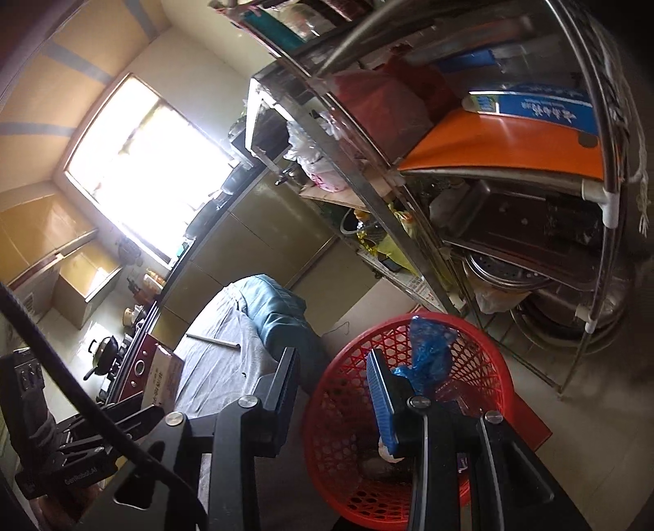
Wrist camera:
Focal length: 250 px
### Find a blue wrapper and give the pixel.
[429, 355]

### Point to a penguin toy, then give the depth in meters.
I'd need a view that shows the penguin toy, and this one doesn't.

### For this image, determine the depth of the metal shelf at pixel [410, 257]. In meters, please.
approximately 0.492 m

